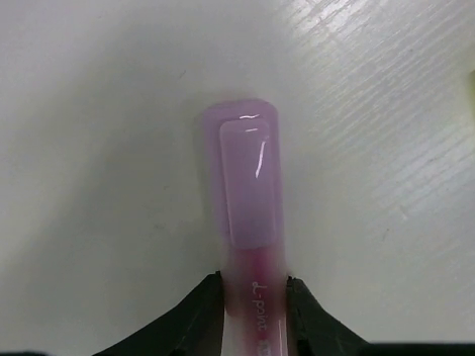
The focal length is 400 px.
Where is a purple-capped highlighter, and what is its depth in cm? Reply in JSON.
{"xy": [241, 128], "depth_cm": 11.4}
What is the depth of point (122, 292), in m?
0.151
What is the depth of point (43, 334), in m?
0.157
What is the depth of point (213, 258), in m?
0.146
